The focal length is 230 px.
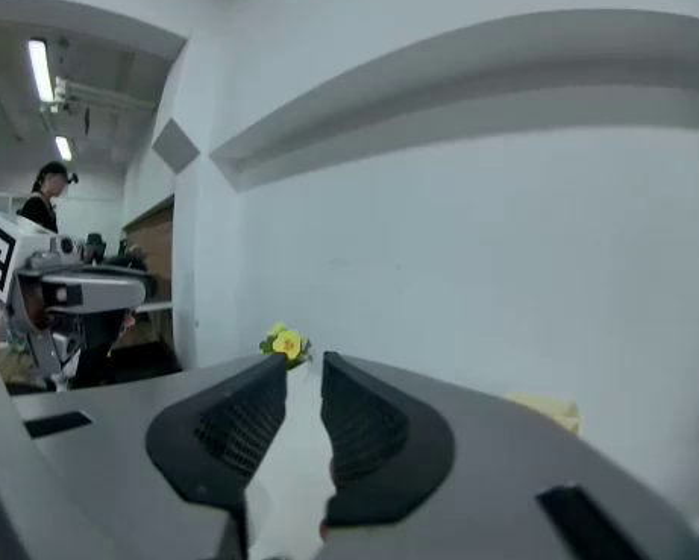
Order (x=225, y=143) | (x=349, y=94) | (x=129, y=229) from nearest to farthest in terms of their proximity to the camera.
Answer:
(x=349, y=94) < (x=225, y=143) < (x=129, y=229)

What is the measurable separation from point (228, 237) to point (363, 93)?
2.538 feet

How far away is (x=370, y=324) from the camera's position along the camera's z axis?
0.631m

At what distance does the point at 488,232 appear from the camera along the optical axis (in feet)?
1.488

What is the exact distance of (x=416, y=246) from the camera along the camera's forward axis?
21.30 inches

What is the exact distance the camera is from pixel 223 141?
0.671 meters

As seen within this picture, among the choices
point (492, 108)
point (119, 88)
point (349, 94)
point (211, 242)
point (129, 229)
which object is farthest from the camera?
point (129, 229)

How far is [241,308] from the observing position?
37.78 inches

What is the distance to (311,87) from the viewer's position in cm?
43.9

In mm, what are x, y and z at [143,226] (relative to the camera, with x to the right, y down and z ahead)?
(-2660, -609, 2189)

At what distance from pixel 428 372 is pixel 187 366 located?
107.0 centimetres

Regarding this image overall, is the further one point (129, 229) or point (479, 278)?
point (129, 229)

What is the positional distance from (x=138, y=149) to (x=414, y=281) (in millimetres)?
4115

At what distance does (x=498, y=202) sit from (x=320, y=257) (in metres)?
0.489

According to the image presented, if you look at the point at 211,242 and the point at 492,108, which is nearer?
the point at 492,108

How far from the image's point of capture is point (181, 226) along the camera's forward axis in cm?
87.4

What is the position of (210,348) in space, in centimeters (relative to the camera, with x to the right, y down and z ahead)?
(-59.6, 32.0, 88.6)

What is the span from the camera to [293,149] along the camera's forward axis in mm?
700

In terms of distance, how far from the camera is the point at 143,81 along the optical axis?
54.21 inches

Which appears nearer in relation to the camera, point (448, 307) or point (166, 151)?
point (448, 307)

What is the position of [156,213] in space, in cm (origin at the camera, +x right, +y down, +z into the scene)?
(-195.3, -63.0, 176.2)

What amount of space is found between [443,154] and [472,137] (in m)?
0.076

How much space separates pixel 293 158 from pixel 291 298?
0.493m
